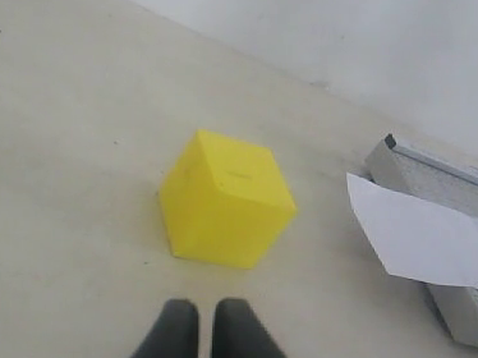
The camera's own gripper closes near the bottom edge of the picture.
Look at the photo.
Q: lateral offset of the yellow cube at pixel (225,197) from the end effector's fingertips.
0.6 inches to the right

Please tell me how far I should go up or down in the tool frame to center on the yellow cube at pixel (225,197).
2.2 inches down

